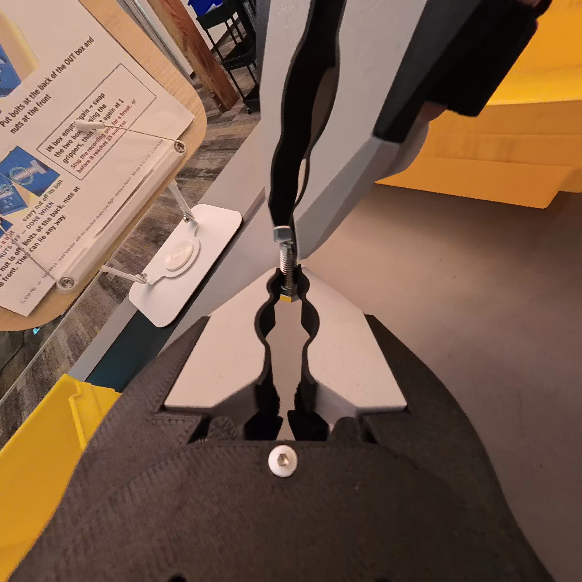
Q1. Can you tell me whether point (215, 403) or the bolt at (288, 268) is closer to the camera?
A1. That would be point (215, 403).

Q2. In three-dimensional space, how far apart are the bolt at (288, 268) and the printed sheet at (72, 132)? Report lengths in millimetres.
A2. Around 286mm, point to point.

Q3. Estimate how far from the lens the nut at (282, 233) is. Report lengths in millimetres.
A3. About 119mm from the camera.

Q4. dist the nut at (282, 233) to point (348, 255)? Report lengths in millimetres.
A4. About 179mm apart.

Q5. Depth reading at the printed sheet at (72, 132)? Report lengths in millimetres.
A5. The depth is 245mm.

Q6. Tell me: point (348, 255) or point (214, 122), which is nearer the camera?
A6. point (348, 255)

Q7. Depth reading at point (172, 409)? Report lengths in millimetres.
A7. That's 64mm.

